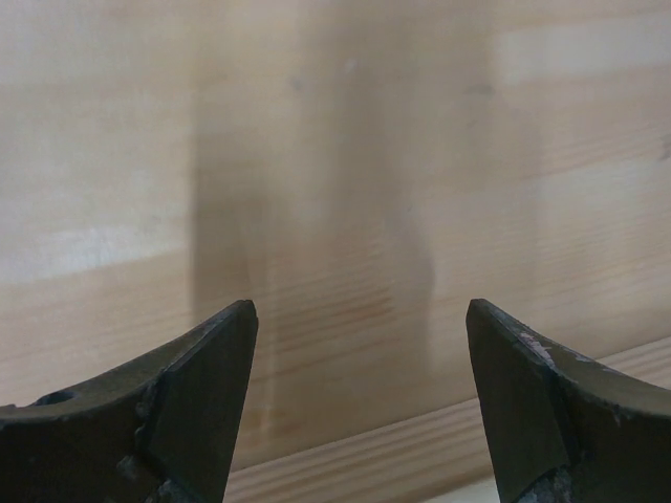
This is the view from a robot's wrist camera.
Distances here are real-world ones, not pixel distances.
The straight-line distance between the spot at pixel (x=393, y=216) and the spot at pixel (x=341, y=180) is 2.3 cm.
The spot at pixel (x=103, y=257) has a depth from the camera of 15.0 cm.
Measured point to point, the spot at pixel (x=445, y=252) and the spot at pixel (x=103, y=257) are 11.8 cm apart.
